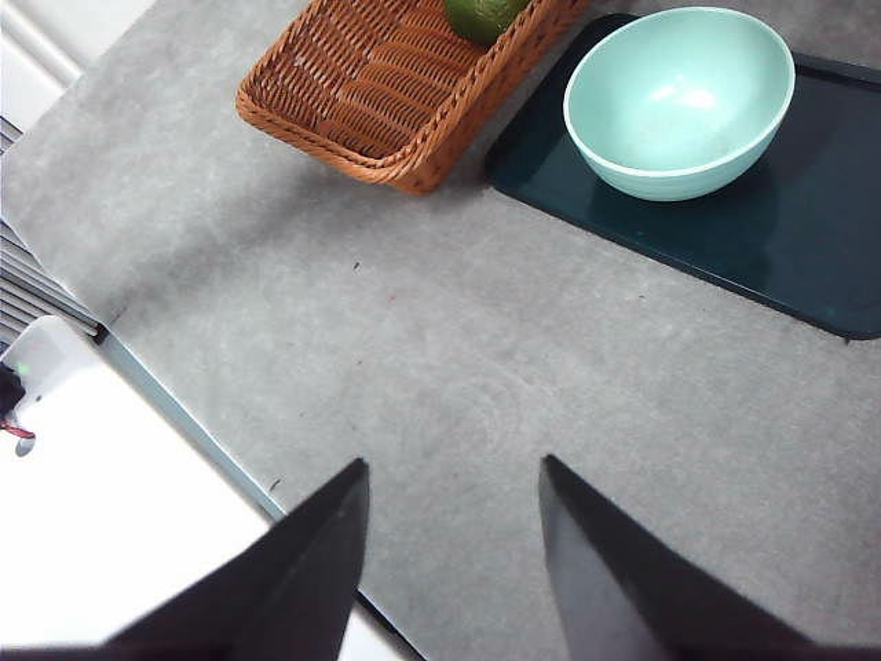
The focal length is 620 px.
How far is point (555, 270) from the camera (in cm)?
38.8
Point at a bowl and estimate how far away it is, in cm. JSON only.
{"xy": [677, 101], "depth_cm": 39.4}
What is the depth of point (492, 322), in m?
0.386
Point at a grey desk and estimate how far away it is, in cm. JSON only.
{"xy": [482, 372], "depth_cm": 37.3}
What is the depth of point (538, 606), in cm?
30.8
